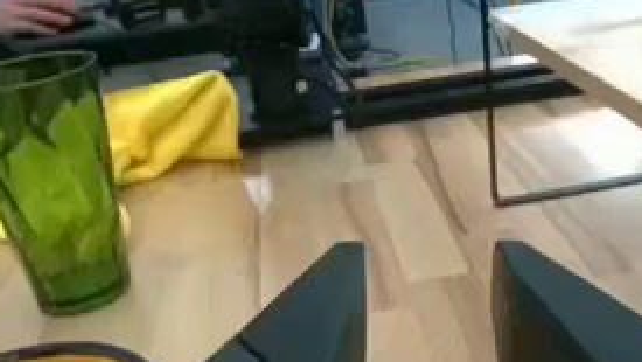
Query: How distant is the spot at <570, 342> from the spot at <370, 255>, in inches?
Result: 17.8 in or so.
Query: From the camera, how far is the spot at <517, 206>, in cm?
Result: The camera is 56.3 cm from the spot at <517, 206>.
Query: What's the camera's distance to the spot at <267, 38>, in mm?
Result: Approximately 743 mm.
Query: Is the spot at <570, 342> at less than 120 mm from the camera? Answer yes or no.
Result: yes
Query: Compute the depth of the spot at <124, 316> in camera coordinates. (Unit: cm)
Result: I'd say 50.2 cm.
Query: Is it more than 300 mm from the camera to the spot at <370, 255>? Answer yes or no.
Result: yes
